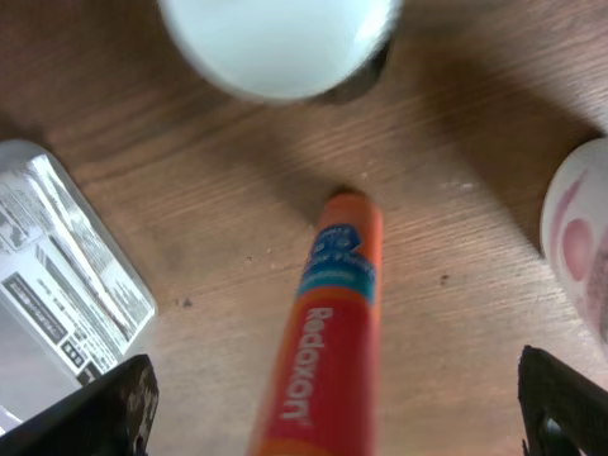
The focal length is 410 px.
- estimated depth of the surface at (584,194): 5.2 inches
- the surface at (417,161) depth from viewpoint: 6.6 inches
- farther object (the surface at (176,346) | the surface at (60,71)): the surface at (176,346)
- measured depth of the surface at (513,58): 5.6 inches
